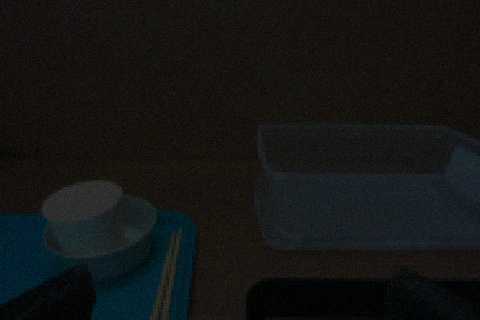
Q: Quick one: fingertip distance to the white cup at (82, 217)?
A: 253mm
